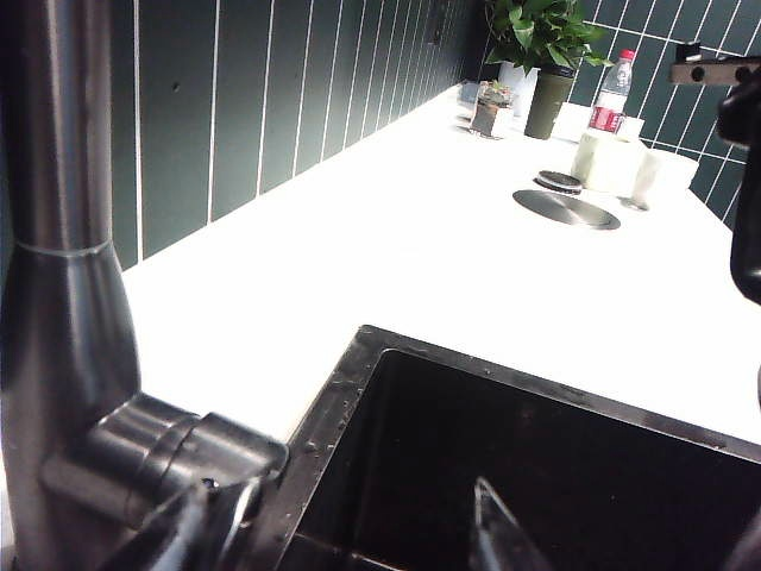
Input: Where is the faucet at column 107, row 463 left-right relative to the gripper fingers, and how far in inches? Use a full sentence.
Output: I need to move sideways to line up with the faucet at column 107, row 463, and the move is 3.0 inches to the left.
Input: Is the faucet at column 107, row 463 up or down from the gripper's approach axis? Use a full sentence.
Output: For pointing at the faucet at column 107, row 463, the required vertical shift in the end effector's frame is down.
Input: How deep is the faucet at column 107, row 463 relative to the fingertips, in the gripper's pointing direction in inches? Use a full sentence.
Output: Only counting the approach direction, the faucet at column 107, row 463 is forward of the fingertip plane by 2.0 inches.
